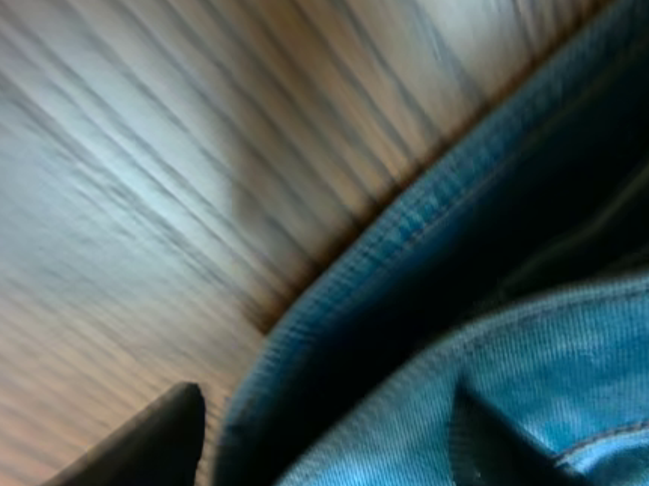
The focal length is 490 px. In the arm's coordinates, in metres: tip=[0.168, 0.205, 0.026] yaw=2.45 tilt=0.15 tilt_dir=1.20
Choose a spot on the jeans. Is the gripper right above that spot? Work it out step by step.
Jeans: pixel (604, 397)
Going straight down, the gripper lands at: (320, 305)
Error right in the image ≈ 0.064 m
Error up in the image ≈ -0.011 m
Image right, in the arm's axes = (cos(yaw), sin(yaw)) = (cos(2.45), sin(2.45)) = (-0.770, 0.638)
Image up, in the arm's axes = (-sin(yaw), cos(yaw)) = (-0.638, -0.770)
Move = error right × image right + error up × image up = 0.064 × (-0.770, 0.638) + (-0.011) × (-0.638, -0.770) = (-0.042, 0.049) m
Goal = tip + move = (0.168, 0.205) + (-0.042, 0.049) = (0.126, 0.254) m
Distance to move = √((-0.042)² + 0.049²) = 0.065 m
Lined up (within 0.02 m)? 0.065 ≥ 0.02, so no
